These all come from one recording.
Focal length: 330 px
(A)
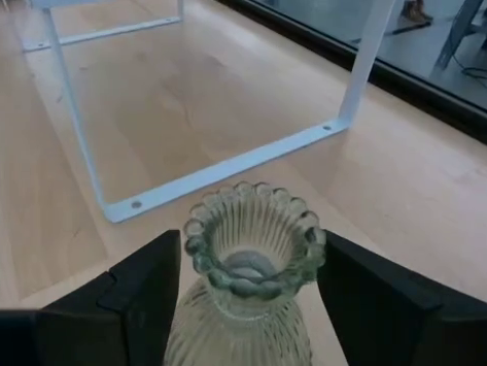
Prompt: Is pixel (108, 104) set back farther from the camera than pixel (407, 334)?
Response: Yes

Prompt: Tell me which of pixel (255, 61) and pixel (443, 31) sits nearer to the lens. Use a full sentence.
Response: Weighing pixel (255, 61) against pixel (443, 31) for camera distance, the nearer is pixel (255, 61).

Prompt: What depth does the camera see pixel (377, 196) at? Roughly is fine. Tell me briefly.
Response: The distance between the lens and pixel (377, 196) is 0.24 meters.

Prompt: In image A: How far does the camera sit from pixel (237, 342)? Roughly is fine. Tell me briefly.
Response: The photo places pixel (237, 342) at a depth of 0.11 meters.

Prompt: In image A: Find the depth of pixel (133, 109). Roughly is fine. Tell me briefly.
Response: From the lens, pixel (133, 109) is about 0.29 meters away.

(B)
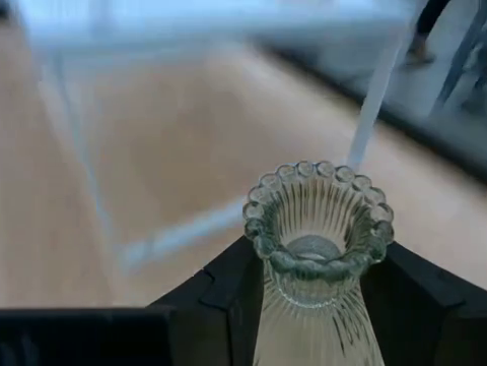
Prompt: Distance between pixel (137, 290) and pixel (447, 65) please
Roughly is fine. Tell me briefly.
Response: The straight-line distance between pixel (137, 290) and pixel (447, 65) is 3.69 meters.

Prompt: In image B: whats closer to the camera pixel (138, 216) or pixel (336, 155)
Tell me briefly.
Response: Depth-wise, of pixel (138, 216) and pixel (336, 155), the nearer is pixel (138, 216).

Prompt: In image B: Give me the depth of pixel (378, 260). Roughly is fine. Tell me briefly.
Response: The depth of pixel (378, 260) is 0.08 meters.

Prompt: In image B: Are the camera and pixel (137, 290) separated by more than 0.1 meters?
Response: Yes

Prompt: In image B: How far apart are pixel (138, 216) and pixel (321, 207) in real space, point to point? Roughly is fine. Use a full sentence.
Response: The actual distance between pixel (138, 216) and pixel (321, 207) is close to 0.17 meters.

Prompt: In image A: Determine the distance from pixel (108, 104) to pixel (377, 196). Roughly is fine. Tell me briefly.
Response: The distance of pixel (108, 104) from pixel (377, 196) is about 0.24 meters.

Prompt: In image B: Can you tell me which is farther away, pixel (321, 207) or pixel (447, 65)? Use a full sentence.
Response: Depth comparison of pixel (321, 207) and pixel (447, 65): the farther is pixel (447, 65).

